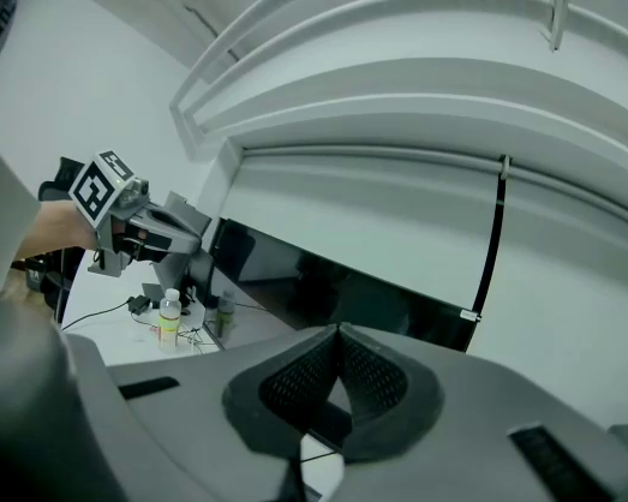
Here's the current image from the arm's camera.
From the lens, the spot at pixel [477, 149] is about 0.457 m away.
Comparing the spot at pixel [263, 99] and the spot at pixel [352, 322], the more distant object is the spot at pixel [263, 99].
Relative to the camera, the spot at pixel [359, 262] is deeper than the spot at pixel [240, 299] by 0.285 m.
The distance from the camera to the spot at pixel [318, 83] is 0.698 m.
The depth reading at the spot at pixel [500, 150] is 0.393 m.
